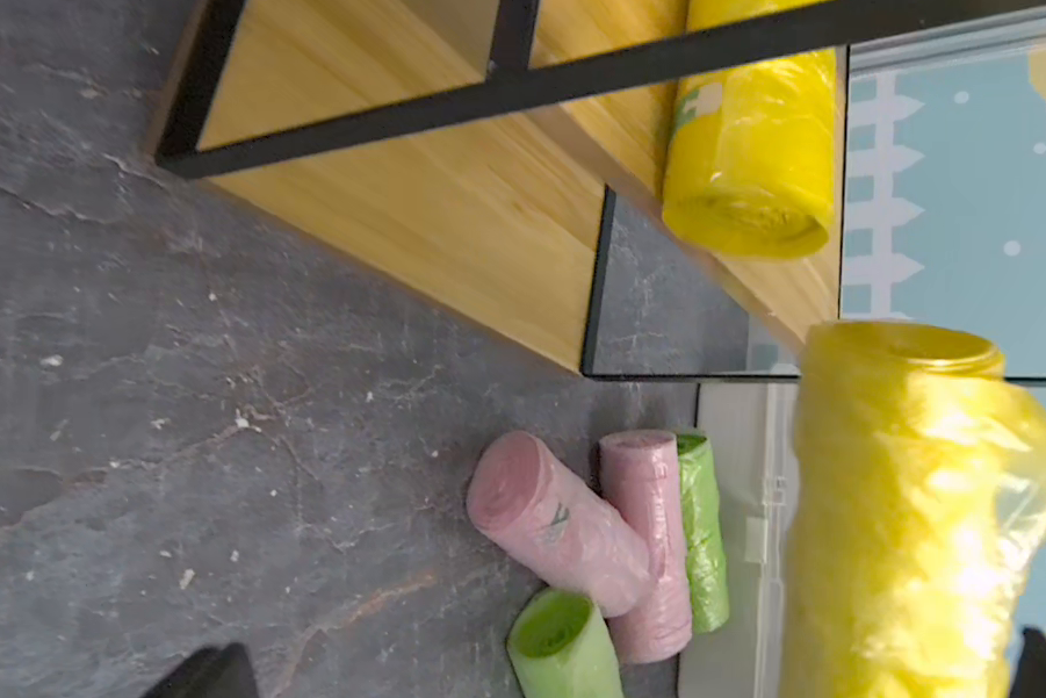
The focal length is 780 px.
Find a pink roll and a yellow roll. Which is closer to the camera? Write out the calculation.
Pink roll: at (529, 499), depth ≈ 39.7 cm
Yellow roll: at (939, 470), depth ≈ 16.8 cm
Comparison: 16.8 < 39.7
Answer: yellow roll
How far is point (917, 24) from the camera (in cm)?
14.7
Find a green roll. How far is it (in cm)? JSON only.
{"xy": [560, 640], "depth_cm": 43.3}
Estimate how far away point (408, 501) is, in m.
0.382
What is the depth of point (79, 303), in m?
0.261
